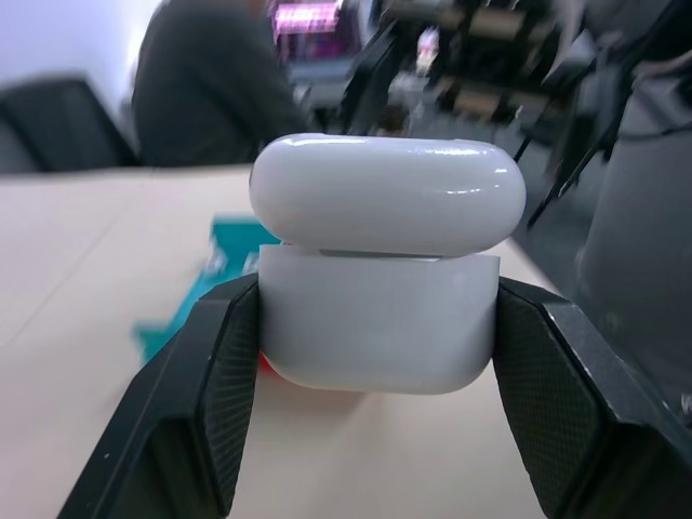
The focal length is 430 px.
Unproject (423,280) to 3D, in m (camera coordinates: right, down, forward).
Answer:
(0.016, 0.003, 0.084)

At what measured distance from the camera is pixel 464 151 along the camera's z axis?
8.1 cm

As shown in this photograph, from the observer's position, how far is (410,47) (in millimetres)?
184

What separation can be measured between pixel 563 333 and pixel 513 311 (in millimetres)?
17

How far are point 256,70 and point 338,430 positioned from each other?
825 millimetres

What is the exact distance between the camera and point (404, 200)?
0.08m

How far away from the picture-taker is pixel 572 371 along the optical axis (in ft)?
0.20

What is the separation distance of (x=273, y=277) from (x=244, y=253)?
0.825 feet

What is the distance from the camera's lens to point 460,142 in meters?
0.08

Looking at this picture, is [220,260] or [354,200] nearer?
[354,200]

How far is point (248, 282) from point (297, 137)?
0.03m

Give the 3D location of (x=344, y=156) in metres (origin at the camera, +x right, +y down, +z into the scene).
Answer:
(0.000, -0.020, 0.081)

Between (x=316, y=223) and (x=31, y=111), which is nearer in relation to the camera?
(x=316, y=223)

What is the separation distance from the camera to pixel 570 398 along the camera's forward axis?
0.06 m

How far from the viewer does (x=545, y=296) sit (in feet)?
0.27

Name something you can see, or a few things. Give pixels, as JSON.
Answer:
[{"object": "person", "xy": [205, 96]}]

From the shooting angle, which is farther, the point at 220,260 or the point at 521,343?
the point at 220,260

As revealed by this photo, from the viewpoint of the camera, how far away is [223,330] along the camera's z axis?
7.2 cm
